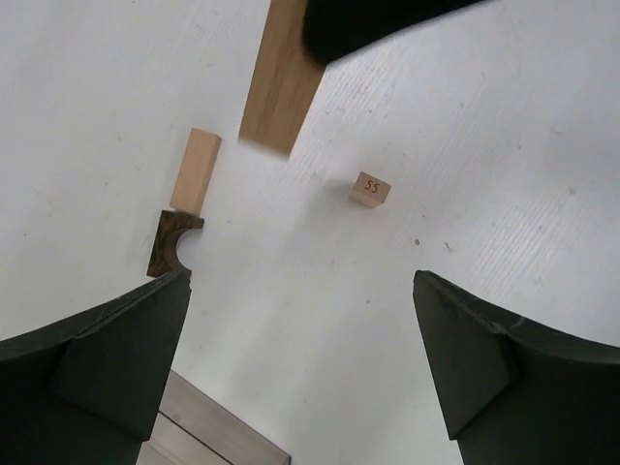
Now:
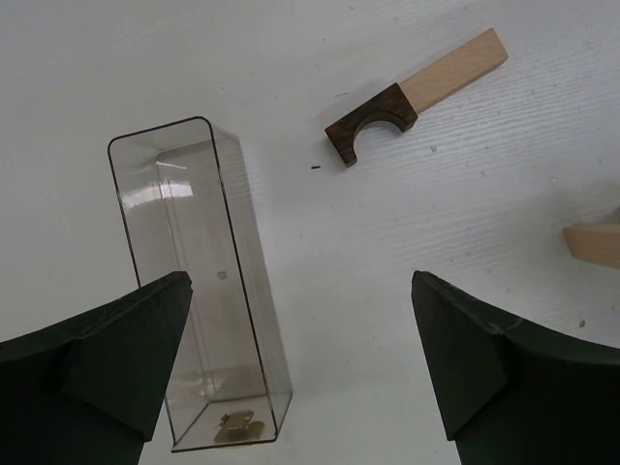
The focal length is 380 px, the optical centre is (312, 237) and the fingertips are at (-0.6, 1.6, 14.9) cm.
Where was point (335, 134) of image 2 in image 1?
[154, 272]
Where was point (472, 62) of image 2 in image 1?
[199, 156]
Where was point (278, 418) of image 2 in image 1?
out of view
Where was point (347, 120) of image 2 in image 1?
[155, 258]
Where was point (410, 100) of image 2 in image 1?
[184, 208]
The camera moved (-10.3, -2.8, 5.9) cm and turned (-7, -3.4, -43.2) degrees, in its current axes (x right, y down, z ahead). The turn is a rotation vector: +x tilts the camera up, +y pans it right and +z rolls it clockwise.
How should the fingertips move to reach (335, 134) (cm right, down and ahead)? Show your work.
Same point in image 1: (154, 272)
Lens distortion: small
Without the rotation = (154, 272) rotated by (7, 3.4, 43.2) degrees = (211, 121)
Parallax in x = 211 − 335 = -124 px
Pixels from centre = 211 − 312 = -101 px
Depth = (focal length × move right − pixels from centre × move ahead) / parallax = (380 × (-10.3) − (-101) × 5.9) / (-124) = (-3914 − (-595.9)) / (-124) = -3318.1 / (-124) = 26.8 cm
Right of the camera = (x − centre x) × depth / focal length = (335 − 312) × 26.8 / 380 = 1.6 cm
Down from the camera = (y − centre y) × depth / focal length = (134 − 237) × 26.8 / 380 = -7.3 cm
From the fingertips = (right, down, depth) − fingertips = (1.6, -7.3, 26.8) − (-0.6, 1.6, 14.9) = (2.2, -8.9, 11.9) cm
Is that point where the fingertips would close? no
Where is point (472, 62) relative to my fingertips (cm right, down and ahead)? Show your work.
Same point in image 1: (199, 156)
Lens distortion: small
Without the rotation = (199, 156) rotated by (7, 3.4, 43.2) degrees = (322, 61)
Parallax in x = 322 − 472 = -150 px
Pixels from centre = 322 − 312 = 10 px
Depth = (focal length × move right − pixels from centre × move ahead) / parallax = (380 × (-10.3) − 10 × 5.9) / (-150) = (-3914 − 59) / (-150) = -3973 / (-150) = 26.5 cm
Right of the camera ≈ 11.2 cm
Down from the camera ≈ -12.4 cm
From the fingertips = (right, down, depth) − fingertips = (11.2, -12.4, 26.5) − (-0.6, 1.6, 14.9) = (11.8, -14.0, 11.6) cm
Is that point where the fingertips would close? no
